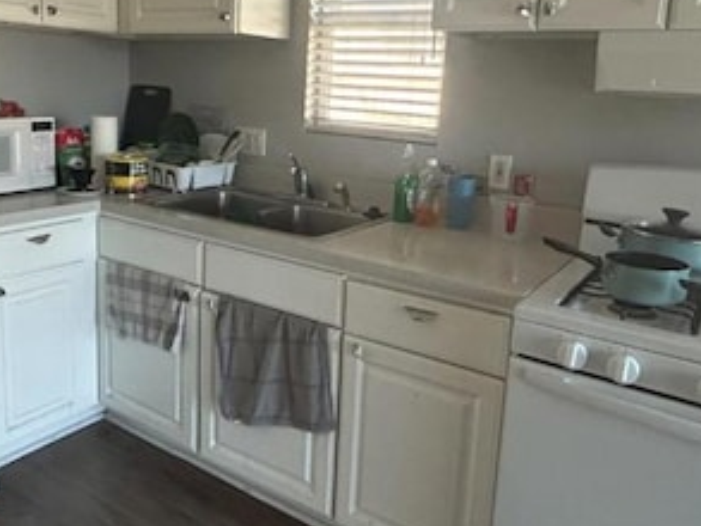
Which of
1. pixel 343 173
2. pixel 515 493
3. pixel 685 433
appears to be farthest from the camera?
pixel 343 173

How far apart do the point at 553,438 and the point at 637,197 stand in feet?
2.44

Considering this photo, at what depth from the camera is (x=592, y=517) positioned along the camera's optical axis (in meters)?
1.49

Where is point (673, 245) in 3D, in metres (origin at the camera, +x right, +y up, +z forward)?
(0.78, 0.05, 1.65)

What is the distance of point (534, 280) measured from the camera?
67.0 inches

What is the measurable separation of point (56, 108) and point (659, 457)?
2.51 m

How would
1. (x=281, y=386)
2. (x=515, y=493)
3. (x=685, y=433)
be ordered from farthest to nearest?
(x=281, y=386), (x=515, y=493), (x=685, y=433)

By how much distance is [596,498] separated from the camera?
147 centimetres

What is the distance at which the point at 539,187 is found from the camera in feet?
7.12

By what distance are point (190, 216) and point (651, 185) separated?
1388 mm

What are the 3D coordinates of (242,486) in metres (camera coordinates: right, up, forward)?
(-0.37, -0.74, 2.30)

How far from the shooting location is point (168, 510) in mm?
2180

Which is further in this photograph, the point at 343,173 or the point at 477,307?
the point at 343,173

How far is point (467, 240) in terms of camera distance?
6.91 ft

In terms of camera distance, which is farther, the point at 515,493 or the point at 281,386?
the point at 281,386

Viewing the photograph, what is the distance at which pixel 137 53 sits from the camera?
116 inches

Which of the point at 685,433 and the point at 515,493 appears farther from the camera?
the point at 515,493

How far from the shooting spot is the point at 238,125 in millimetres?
2740

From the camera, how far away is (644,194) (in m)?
1.83

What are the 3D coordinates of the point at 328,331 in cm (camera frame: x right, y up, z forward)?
(-7, -18, 190)

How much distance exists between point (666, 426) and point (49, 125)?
2.19 m

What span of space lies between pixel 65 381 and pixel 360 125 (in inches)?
56.8

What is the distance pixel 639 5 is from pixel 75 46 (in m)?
2.23
